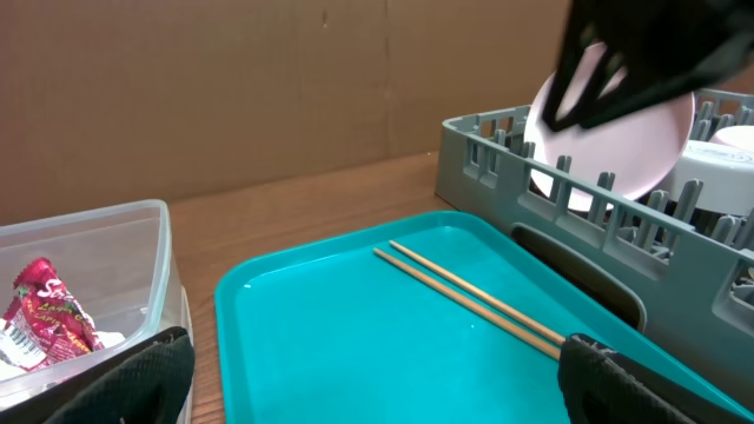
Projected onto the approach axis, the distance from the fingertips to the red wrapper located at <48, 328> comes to 11.5 centimetres.
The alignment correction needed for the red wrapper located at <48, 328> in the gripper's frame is 21.2 centimetres left and 10.2 centimetres down.
